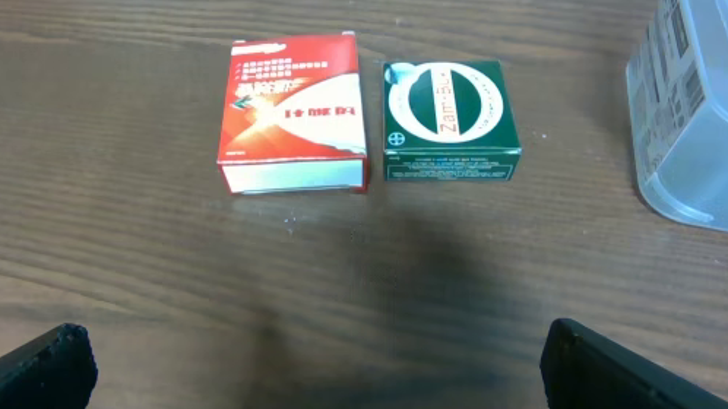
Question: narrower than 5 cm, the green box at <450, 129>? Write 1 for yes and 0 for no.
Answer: 0

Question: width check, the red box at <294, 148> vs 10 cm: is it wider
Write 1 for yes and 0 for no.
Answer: 0

